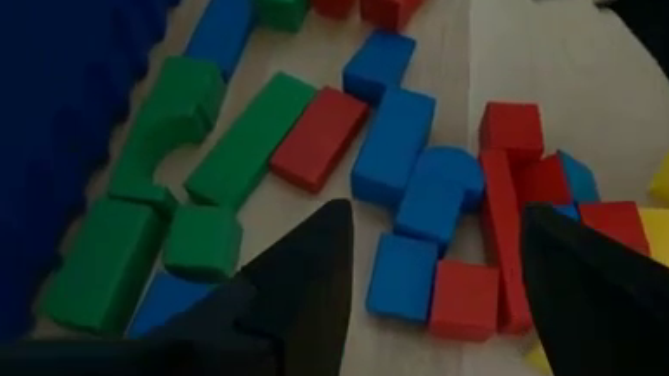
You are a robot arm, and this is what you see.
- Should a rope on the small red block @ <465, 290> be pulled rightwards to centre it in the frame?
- no
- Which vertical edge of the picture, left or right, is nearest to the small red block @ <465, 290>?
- right
